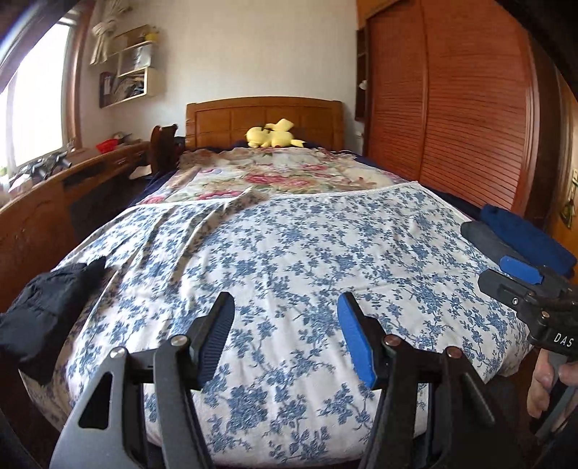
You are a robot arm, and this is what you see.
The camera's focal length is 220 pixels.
Question: Work out which of the spot at [378, 85] and the spot at [299, 98] is closer to the camera.
Answer: spot at [378, 85]

Question: How far into the scene is the spot at [221, 137], counting from the camera? Give it in meters. Digits only.
Answer: 1.724

Question: Check which of the spot at [418, 330] and the spot at [141, 305] is farther from the camera.
Answer: spot at [141, 305]

Question: Say the depth of the spot at [440, 245]. Give it in meters. Digits only.
Answer: 0.531

Question: how far away is the spot at [440, 245] from the spot at [418, 330]
Give it in meters. Digits only.
Answer: 0.360

Question: What is the direct line distance between the spot at [299, 98] and the spot at [221, 137]? Give it in meters. Digits only.
Answer: 0.786

Question: Tell me if the spot at [280, 241] is nearer to the camera than 0.4 m.
Answer: no

